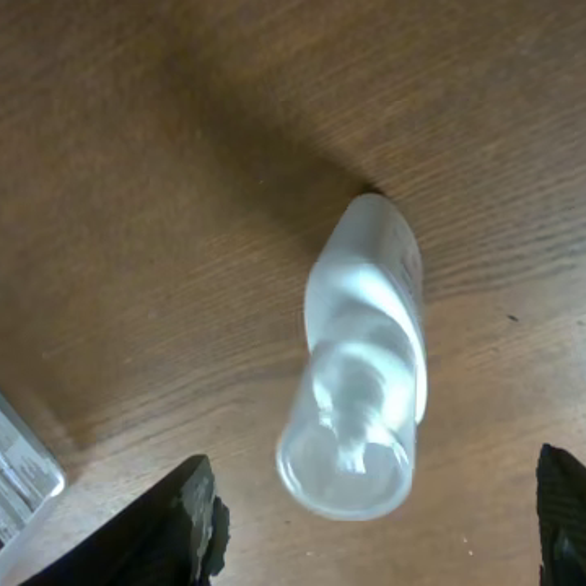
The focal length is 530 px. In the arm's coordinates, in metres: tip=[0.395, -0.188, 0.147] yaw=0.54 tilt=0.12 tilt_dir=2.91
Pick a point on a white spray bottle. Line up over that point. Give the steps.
White spray bottle: pixel (360, 358)
Where the gripper would land: (363, 420)
Gap right in the image ~ -0.002 m
Gap up in the image ~ 0.005 m
Image right, in the arm's axes = (cos(yaw), sin(yaw)) = (cos(0.54), sin(0.54)) = (0.858, 0.514)
Image up, in the arm's axes = (-sin(yaw), cos(yaw)) = (-0.514, 0.858)
Move = gap right * image right + gap up * image up = -0.002 * (0.858, 0.514) + 0.005 * (-0.514, 0.858) = (-0.004, 0.003) m
Target = tip + move = (0.395, -0.188) + (-0.004, 0.003) = (0.391, -0.185) m
Distance to move = sqrt((-0.004)**2 + 0.003**2) = 0.005 m
Lined up already (within 0.02 m)? 0.005 < 0.02, so yes
